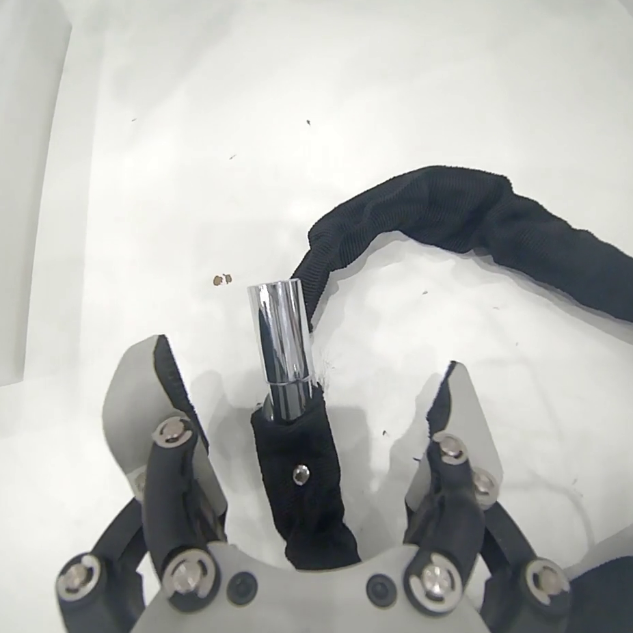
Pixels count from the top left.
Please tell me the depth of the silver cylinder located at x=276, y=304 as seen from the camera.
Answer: The camera is 0.110 meters from the silver cylinder located at x=276, y=304.
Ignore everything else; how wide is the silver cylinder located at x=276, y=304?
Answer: About 0.017 meters across.
